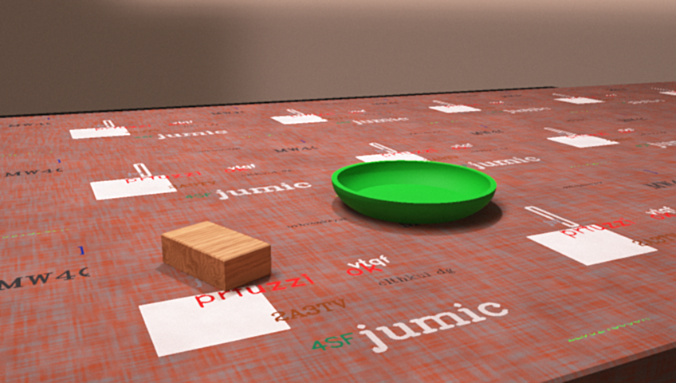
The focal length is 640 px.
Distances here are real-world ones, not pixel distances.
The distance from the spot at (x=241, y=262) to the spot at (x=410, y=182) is 26.9 cm.
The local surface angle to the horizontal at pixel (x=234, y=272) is 90 deg.
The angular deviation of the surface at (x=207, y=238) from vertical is 90 deg.
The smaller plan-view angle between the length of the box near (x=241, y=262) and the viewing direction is 48 deg.
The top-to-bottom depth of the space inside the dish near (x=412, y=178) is 2.0 cm.
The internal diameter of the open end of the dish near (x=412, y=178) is 13.5 cm.
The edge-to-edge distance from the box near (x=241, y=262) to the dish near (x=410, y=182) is 12.0 cm.
